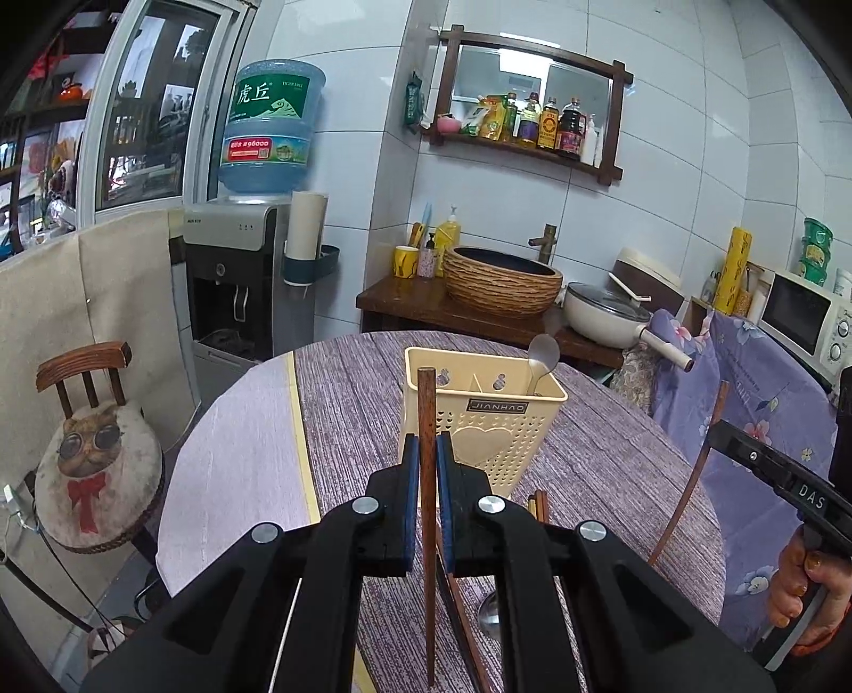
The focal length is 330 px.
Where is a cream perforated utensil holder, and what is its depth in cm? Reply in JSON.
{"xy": [490, 427], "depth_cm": 27.3}
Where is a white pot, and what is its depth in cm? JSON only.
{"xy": [607, 317], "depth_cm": 78.0}
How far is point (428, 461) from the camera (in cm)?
11.9
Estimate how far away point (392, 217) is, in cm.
103.6
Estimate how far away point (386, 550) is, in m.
0.068
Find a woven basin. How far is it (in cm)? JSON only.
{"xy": [501, 280], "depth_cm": 83.6}
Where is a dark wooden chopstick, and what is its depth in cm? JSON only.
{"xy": [426, 411], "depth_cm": 11.9}
